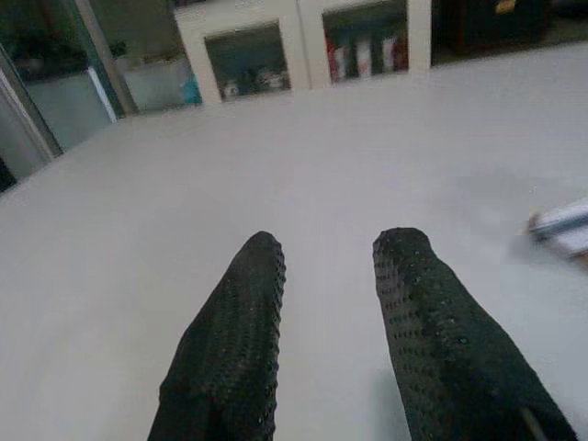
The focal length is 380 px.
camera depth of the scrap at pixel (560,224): 26 cm
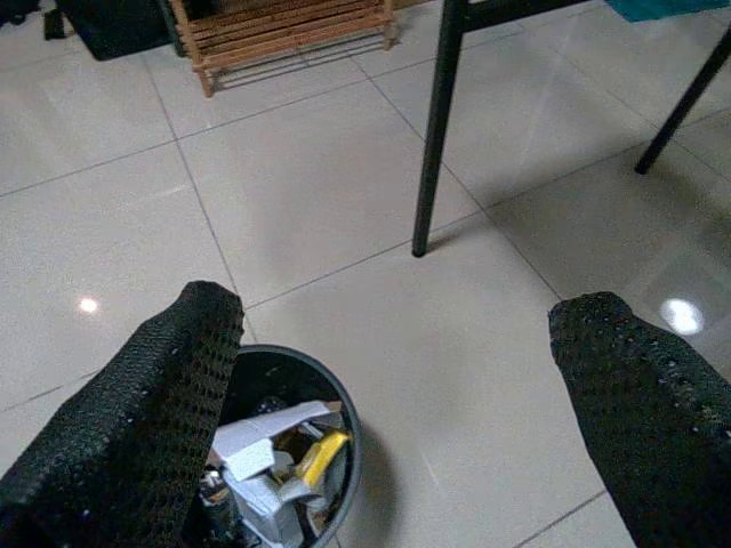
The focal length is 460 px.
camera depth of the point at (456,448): 70 cm
